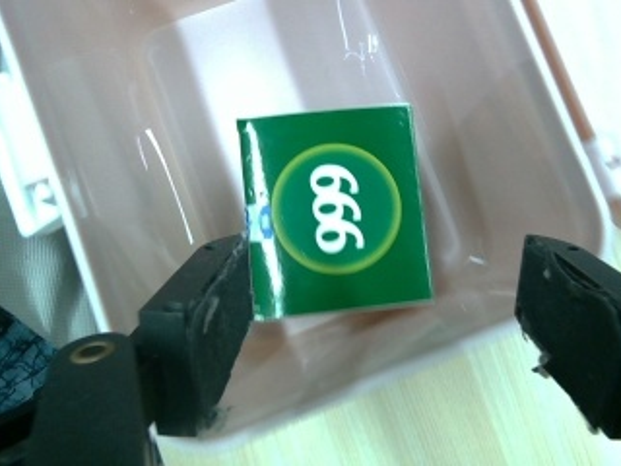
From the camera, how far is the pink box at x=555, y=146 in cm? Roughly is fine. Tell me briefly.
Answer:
The pink box at x=555, y=146 has a depth from the camera of 14 cm.
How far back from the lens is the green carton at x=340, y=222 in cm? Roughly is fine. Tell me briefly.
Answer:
The green carton at x=340, y=222 sits 18 cm from the camera.
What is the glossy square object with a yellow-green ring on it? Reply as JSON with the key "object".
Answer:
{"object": "green box"}
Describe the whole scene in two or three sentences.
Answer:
A pale pinkish plastic bin sits on a light wood-look surface, holding one shiny green box with a round emblem on top. Dark gripper fingers show at the lower left and right edges of the view. A white latch-like piece is at the bin's left side, with grey and dark patterned fabric below it.
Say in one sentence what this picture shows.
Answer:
A small green box with white digits on it lies in a pale plastic bin, with black gripper fingers reaching in from the sides.
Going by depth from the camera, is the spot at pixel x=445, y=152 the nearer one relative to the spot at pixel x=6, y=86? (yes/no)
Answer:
No
